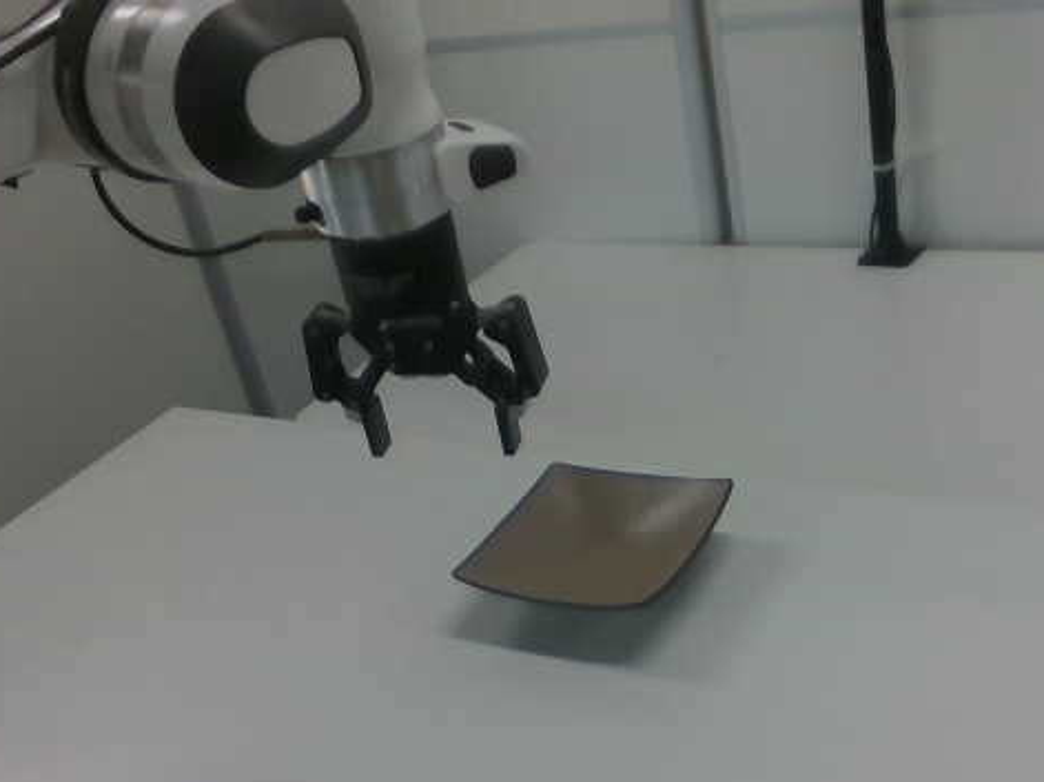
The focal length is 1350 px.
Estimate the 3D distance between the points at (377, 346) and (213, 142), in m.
0.205
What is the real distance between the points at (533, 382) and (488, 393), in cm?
3.1
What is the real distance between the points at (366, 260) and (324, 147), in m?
0.098
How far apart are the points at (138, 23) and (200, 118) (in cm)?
6.4
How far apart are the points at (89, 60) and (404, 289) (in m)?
0.205
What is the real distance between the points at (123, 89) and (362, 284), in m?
0.177
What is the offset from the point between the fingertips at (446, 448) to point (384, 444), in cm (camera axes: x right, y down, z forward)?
-4.3, -0.3, 0.8
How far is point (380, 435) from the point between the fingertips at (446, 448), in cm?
4.5
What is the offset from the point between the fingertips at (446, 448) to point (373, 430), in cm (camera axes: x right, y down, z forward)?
-4.7, -1.1, -1.0
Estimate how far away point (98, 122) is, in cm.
68.3
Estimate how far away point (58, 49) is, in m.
0.685
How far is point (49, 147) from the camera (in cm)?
70.4
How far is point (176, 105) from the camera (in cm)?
63.9
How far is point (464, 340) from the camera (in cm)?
83.0
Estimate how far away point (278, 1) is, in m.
0.659
